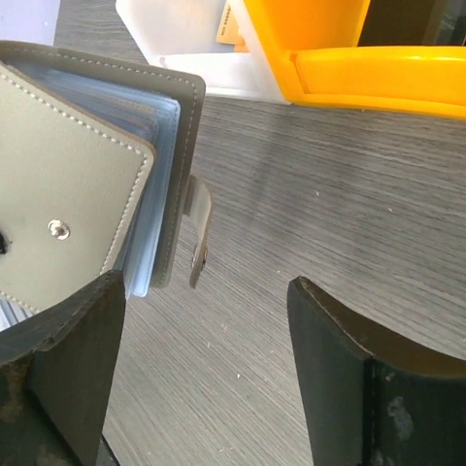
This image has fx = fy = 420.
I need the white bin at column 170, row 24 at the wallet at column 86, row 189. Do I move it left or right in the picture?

Left.

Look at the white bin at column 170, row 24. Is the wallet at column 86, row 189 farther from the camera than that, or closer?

Closer.

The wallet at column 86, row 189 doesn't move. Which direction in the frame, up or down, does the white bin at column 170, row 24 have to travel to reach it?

Down.

